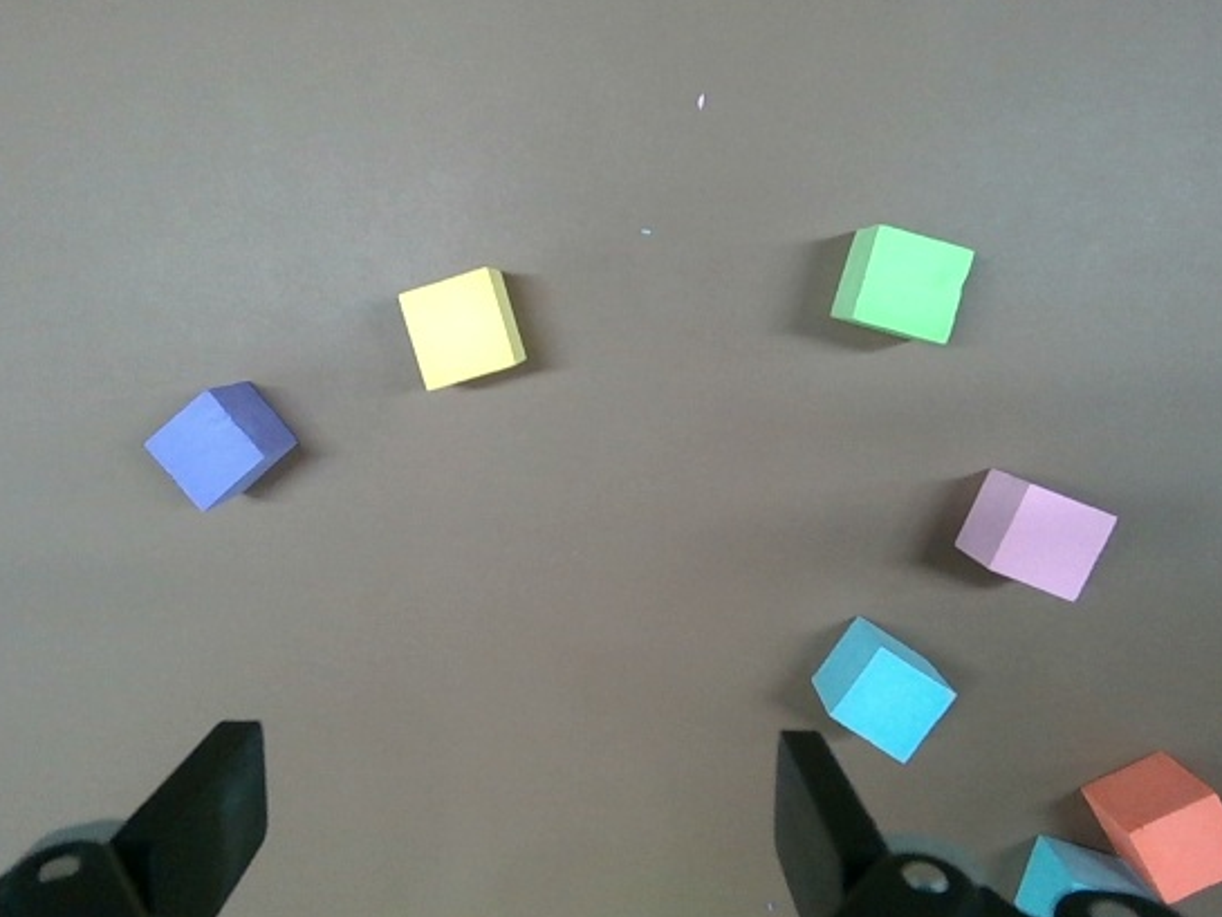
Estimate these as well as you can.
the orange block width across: 7.3 centimetres
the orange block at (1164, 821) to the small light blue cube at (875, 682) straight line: 21.6 centimetres
